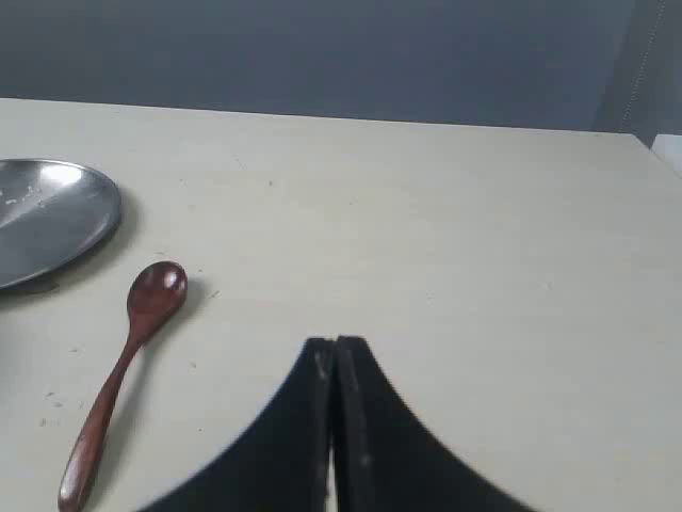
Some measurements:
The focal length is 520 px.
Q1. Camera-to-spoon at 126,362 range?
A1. 32 cm

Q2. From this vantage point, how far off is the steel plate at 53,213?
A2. 46 cm

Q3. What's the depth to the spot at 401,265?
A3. 43 cm

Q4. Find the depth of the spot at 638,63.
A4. 86 cm

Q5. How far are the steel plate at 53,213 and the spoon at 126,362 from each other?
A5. 20 cm

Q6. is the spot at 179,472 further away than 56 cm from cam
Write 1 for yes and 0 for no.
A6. 0

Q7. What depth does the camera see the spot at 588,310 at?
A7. 39 cm

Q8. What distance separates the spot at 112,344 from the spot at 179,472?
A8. 11 cm

